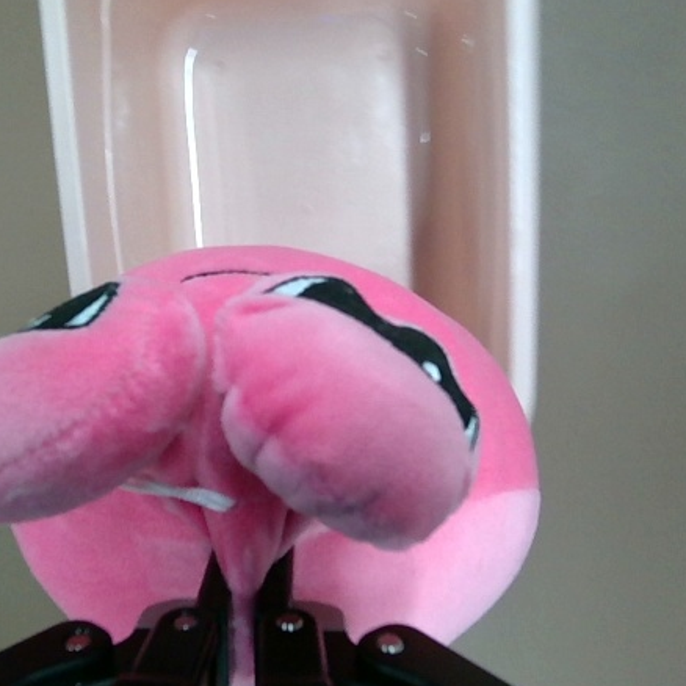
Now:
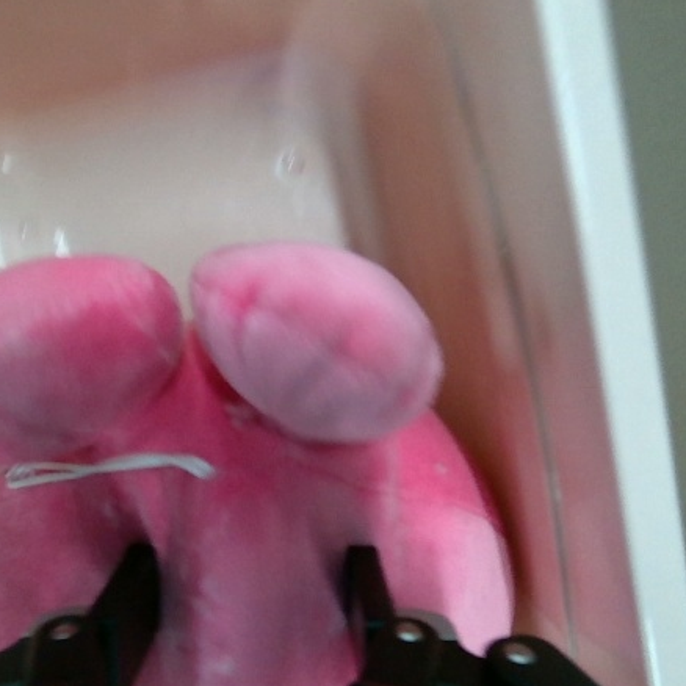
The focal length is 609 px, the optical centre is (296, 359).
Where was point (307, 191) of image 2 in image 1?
[386, 71]
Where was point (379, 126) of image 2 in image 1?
[436, 38]
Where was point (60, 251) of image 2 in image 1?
[235, 82]
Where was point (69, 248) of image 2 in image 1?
[241, 81]
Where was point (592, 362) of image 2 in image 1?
[508, 115]
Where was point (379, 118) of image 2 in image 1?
[436, 34]
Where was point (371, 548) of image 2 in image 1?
on the gripper
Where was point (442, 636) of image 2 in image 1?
on the gripper
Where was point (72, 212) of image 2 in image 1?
[247, 59]
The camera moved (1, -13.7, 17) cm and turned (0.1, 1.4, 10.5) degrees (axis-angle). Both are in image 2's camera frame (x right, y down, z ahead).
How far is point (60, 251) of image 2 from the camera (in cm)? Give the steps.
Same point in image 1: (235, 82)
Lens distortion: small
Corrected for the turn = (235, 82) rotated by (-0.1, -1.4, -10.5) degrees = (170, 99)
Shift in y = 99 - 251 = -152 px
Pixels from centre = 99 - 359 = -260 px
Depth = (focal length * move down - pixels from centre * move ahead) / shift = (609 * (-13.7) - (-260) * 17) / (-152) = (-8343.3 - (-4420)) / (-152) = -3923.3 / (-152) = 25.8 cm
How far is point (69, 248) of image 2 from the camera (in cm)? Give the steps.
Same point in image 1: (241, 81)
Lens distortion: small
Corrected for the turn = (241, 81) rotated by (-0.1, -1.4, -10.5) degrees = (176, 97)
Shift in y = 97 - 248 = -151 px
Pixels from centre = 97 - 359 = -262 px
Depth = (focal length * move down - pixels from centre * move ahead) / shift = (609 * (-13.7) - (-262) * 17) / (-151) = (-8343.3 - (-4454)) / (-151) = -3889.3 / (-151) = 25.8 cm
